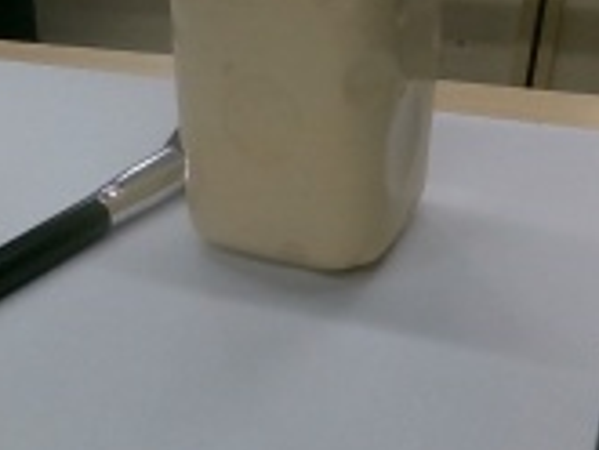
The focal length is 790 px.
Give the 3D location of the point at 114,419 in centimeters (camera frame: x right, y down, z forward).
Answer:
(-5.8, 6.1, 23.7)

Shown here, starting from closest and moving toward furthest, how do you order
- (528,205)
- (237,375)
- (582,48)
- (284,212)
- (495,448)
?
(495,448)
(237,375)
(284,212)
(528,205)
(582,48)

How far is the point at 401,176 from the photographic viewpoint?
0.30 m

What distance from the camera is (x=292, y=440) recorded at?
0.23 metres

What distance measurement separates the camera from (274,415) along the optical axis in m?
0.24

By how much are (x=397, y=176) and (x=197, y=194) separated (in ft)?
0.24

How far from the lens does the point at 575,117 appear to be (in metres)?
0.49

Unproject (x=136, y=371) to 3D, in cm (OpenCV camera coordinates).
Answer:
(-5.5, 4.9, 25.7)

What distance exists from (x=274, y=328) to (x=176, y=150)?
0.399 feet

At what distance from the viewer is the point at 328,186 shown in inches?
11.10

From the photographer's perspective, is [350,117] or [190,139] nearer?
[350,117]

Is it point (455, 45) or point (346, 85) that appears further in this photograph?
point (455, 45)

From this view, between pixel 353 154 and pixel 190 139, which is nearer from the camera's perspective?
pixel 353 154

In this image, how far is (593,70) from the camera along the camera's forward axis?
5.013ft

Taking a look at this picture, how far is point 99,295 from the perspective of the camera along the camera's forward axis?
295mm

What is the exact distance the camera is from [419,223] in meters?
0.34

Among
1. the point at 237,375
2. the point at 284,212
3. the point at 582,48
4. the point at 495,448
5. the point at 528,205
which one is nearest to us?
the point at 495,448

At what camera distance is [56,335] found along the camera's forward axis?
273 mm

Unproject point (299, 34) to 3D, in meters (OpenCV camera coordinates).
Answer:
(-0.002, -0.060, 0.259)

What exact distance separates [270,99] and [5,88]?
0.973ft

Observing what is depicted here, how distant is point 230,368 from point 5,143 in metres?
0.24

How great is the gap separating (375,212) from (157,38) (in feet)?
5.03

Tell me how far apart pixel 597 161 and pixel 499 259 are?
0.331 ft
